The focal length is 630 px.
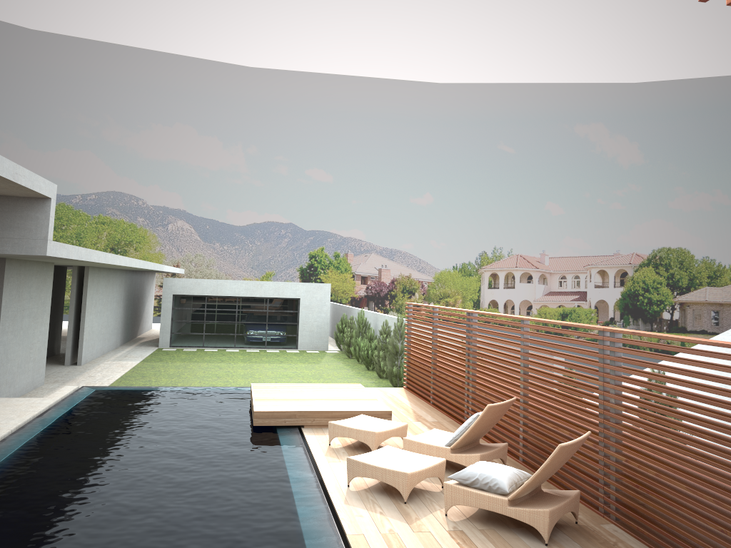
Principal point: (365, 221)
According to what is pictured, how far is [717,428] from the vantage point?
4.52 m

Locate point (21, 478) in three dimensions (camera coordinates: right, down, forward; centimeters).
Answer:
(-348, 260, 638)

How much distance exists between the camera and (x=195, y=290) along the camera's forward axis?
83.8ft

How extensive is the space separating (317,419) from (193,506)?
3.41 metres

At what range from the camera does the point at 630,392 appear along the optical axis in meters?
5.52

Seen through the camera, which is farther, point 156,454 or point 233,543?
point 156,454

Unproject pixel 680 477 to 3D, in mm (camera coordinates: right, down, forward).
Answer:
(2517, 2045, 5038)

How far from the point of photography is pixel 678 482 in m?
4.88

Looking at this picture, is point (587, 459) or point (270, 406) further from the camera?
point (270, 406)

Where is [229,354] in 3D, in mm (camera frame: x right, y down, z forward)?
(-5055, 4980, 23450)

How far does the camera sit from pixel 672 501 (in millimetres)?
4965

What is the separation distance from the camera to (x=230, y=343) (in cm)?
2576

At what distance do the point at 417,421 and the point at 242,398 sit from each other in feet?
10.9

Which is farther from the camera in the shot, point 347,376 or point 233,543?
point 347,376

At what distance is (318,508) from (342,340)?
19.5 meters

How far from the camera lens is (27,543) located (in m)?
4.86

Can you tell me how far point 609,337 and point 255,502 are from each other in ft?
12.1

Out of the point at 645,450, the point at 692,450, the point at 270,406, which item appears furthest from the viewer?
the point at 270,406

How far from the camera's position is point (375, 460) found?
6.48m

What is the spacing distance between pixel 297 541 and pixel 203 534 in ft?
2.57

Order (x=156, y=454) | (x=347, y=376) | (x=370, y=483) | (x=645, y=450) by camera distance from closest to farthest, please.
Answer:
(x=645, y=450)
(x=370, y=483)
(x=156, y=454)
(x=347, y=376)

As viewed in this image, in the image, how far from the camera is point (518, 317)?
7809mm

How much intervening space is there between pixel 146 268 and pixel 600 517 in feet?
57.9
